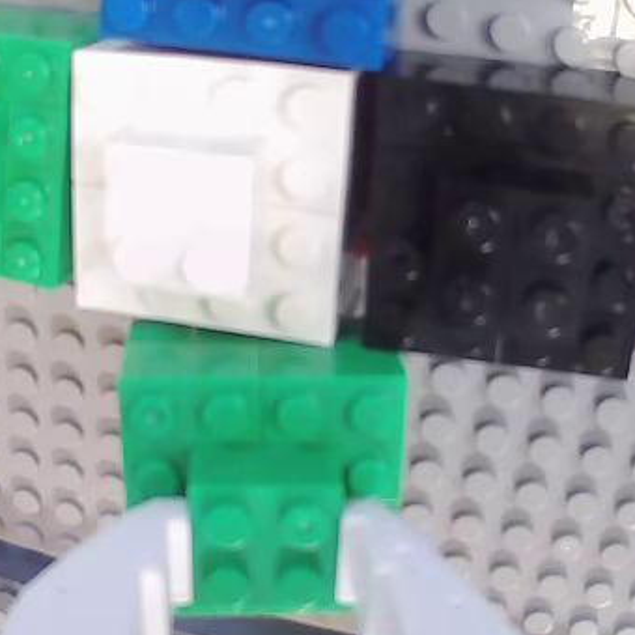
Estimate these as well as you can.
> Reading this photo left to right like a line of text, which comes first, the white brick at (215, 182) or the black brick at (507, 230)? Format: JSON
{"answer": "the white brick"}
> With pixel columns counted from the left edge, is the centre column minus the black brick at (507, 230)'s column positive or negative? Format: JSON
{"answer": "negative"}
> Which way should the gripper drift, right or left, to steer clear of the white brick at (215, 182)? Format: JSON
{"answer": "right"}
